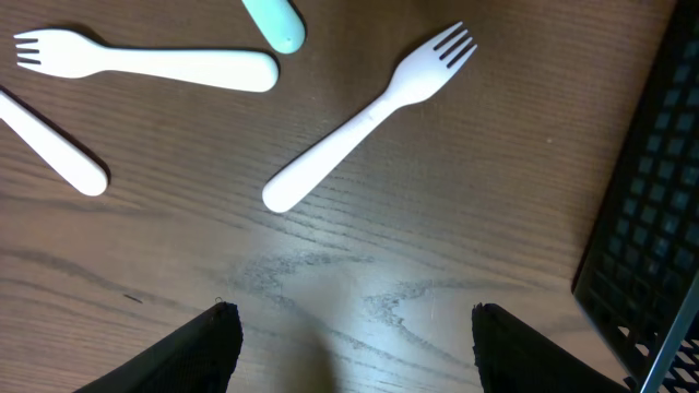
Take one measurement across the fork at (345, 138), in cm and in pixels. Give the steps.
True size ≈ 15.8 cm
Opposite edges: (267, 206), (466, 36)
Apparent size = √((466 − 267)² + (206 − 36)²) = 262 px
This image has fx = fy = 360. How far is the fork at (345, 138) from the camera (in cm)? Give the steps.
Depth = focal length × true size / apparent size = 360 × 15.8 / 262 = 21.7 cm
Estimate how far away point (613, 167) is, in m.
0.220
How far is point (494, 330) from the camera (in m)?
0.083
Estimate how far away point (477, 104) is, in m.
0.213
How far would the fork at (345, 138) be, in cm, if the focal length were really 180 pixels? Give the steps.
Depth = focal length × true size / apparent size = 180 × 15.8 / 262 = 10.9 cm
